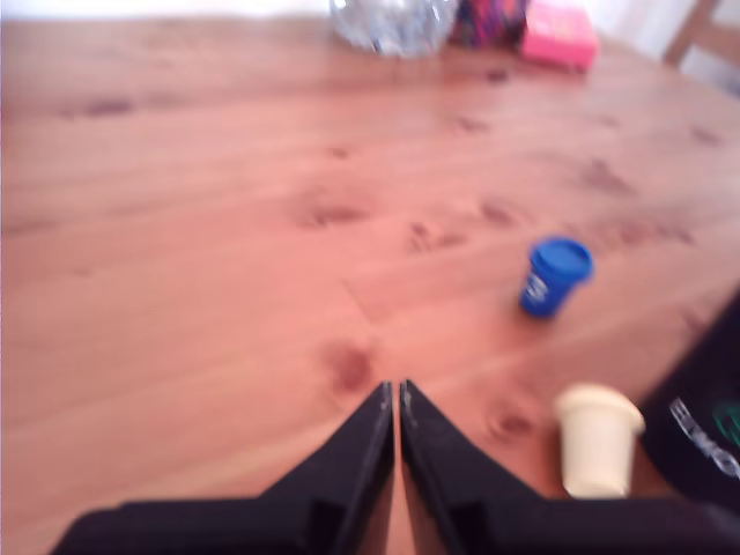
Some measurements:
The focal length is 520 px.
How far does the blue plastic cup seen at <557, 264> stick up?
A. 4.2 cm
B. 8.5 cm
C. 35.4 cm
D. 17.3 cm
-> A
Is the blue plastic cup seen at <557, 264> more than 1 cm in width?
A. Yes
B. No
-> A
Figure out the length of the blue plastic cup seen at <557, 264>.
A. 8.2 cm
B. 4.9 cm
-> B
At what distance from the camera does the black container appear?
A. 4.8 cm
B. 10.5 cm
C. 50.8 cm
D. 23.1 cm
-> D
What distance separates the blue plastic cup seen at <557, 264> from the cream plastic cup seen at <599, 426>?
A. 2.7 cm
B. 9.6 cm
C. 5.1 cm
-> B
